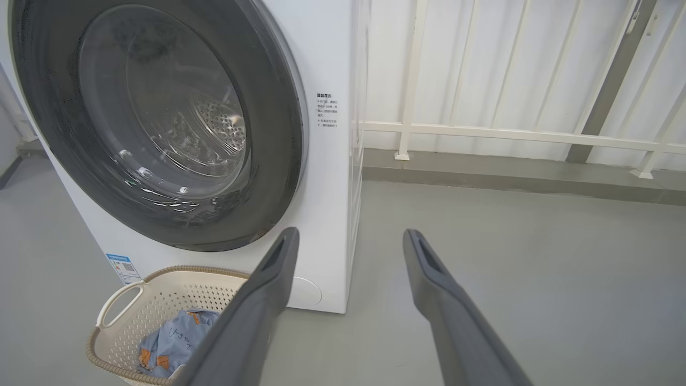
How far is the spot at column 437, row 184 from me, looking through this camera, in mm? about 1172 millimetres
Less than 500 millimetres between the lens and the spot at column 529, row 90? no
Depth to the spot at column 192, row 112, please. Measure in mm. about 448 millimetres
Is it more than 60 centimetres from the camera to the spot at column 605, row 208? yes
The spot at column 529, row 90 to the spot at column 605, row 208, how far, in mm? about 562 millimetres
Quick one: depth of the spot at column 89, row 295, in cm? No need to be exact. about 64 centimetres
